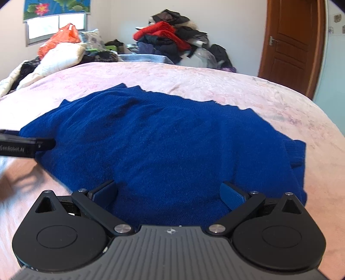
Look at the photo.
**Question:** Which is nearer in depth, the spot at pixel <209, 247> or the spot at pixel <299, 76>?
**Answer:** The spot at pixel <209, 247>

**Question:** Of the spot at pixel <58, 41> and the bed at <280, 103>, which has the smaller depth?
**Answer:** The bed at <280, 103>

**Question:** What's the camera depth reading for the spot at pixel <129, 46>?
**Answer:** 65.1 inches

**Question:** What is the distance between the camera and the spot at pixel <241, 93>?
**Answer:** 16.1 inches

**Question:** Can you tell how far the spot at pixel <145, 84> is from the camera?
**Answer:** 16.9 inches

